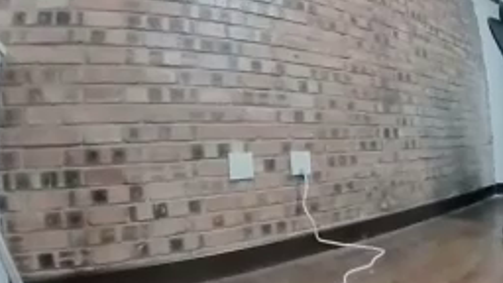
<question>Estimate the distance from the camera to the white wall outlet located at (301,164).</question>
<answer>About 115.8 cm</answer>
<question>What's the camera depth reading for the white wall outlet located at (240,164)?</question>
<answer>About 102.8 cm</answer>
